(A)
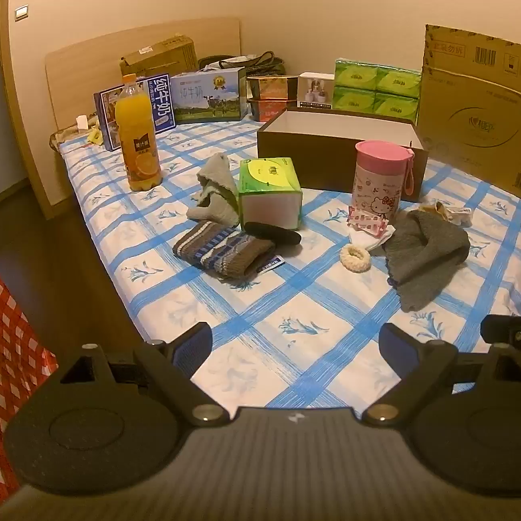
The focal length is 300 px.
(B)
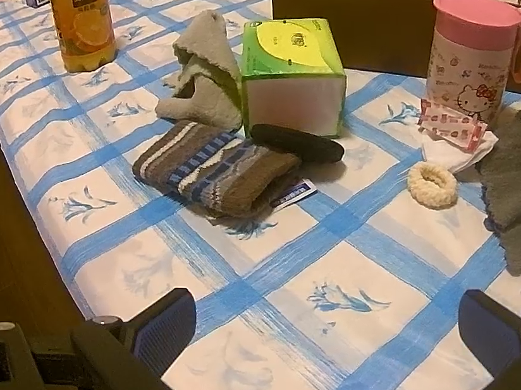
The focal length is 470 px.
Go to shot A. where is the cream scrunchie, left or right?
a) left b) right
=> b
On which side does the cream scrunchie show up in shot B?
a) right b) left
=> a
